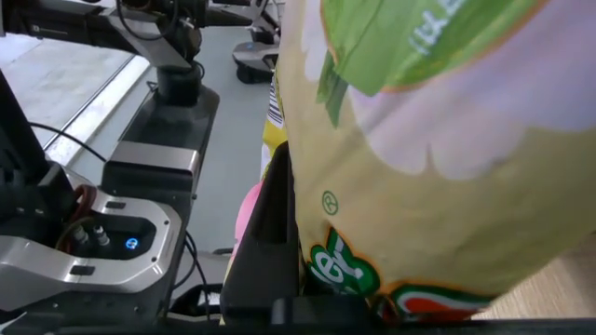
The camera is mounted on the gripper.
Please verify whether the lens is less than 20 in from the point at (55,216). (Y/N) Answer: Y.
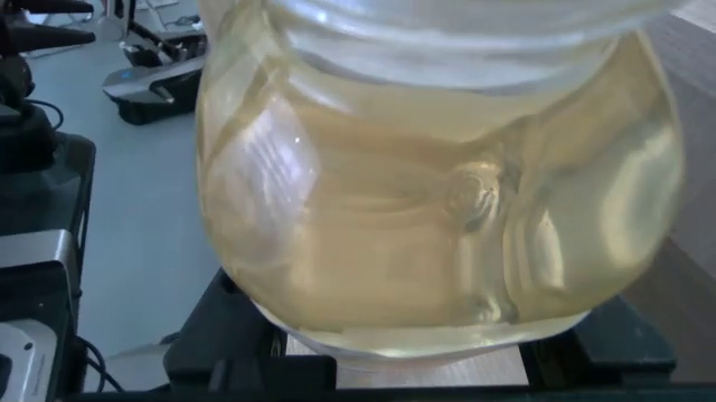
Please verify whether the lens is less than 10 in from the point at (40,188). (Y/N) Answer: N.
